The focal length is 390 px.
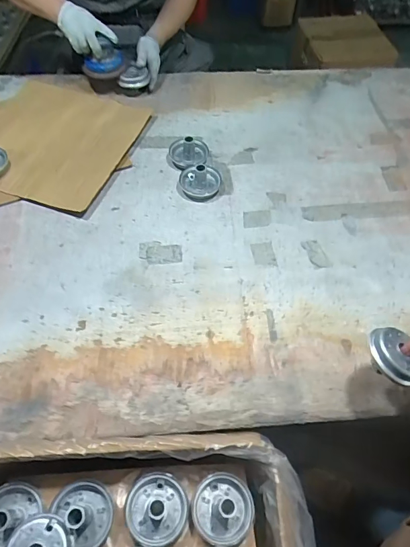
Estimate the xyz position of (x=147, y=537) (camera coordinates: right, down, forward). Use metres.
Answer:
(-0.084, 0.387, 0.573)

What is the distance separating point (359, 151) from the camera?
1056 millimetres

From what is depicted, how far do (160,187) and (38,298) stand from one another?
0.379 m

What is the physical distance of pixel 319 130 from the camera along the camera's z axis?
1.126 meters

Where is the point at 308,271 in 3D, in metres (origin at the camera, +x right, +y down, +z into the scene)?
(0.211, -0.005, 0.799)

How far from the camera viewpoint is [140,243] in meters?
0.826

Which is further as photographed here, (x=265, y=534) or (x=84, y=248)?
(x=84, y=248)

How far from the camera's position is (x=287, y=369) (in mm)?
677

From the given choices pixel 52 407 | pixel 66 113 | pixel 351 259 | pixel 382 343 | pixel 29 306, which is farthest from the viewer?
pixel 66 113

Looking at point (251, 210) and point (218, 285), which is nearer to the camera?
point (218, 285)

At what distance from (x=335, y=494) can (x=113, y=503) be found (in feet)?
2.685

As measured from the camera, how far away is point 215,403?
64.3 centimetres

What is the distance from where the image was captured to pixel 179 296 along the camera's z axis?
29.67 inches

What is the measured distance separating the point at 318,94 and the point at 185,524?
1.196 metres

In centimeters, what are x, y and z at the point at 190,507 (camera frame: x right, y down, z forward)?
(-2.2, 36.0, 60.1)

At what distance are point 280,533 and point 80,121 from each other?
3.486 ft

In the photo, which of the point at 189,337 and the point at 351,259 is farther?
the point at 351,259

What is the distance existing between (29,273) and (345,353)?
0.632 metres

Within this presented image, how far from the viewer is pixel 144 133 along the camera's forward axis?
1071mm

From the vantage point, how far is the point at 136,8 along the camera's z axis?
3.991 ft

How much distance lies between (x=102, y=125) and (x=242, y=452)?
0.943m

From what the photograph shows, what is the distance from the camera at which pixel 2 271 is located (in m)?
0.792

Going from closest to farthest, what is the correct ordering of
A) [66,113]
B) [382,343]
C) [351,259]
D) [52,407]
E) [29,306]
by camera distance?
[382,343] < [52,407] < [29,306] < [351,259] < [66,113]
